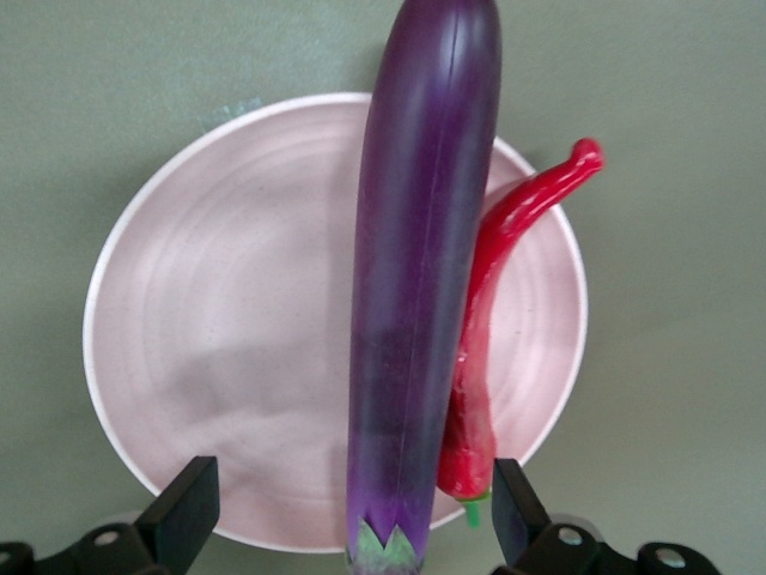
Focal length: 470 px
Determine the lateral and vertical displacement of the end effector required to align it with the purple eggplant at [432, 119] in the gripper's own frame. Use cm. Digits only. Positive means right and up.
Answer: [2.3, 11.2]
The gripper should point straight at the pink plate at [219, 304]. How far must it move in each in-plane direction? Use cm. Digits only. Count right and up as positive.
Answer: [-5.8, 5.5]
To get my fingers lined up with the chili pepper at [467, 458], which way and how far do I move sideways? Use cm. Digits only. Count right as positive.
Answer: 4.5
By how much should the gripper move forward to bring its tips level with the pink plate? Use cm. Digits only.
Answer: 2.9
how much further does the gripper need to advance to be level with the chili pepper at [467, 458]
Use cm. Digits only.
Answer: 3.4
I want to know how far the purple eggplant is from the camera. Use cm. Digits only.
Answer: 12.6
